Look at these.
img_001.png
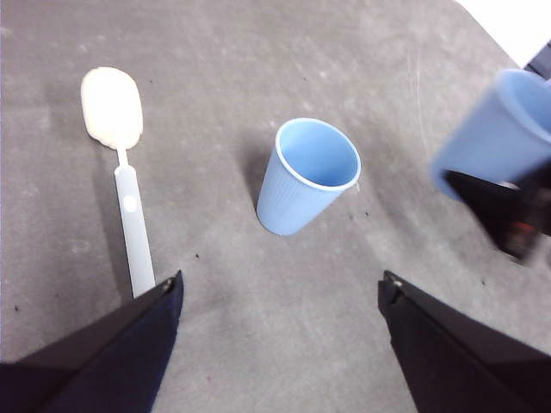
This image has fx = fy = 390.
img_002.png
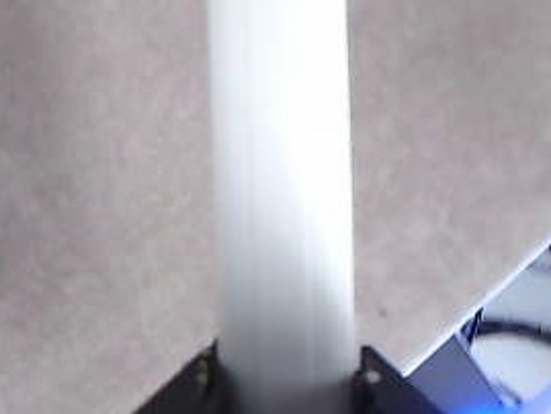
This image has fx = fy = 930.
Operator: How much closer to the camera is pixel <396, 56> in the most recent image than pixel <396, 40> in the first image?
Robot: 434 millimeters
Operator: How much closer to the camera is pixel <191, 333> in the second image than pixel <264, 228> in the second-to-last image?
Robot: 131 millimeters
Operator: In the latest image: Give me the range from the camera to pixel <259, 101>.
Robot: About 113 millimeters
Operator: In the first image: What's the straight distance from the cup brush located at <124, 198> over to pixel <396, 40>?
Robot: About 636 millimeters
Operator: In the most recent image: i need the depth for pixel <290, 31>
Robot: About 112 millimeters
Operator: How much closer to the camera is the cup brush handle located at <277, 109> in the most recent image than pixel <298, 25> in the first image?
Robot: 565 millimeters
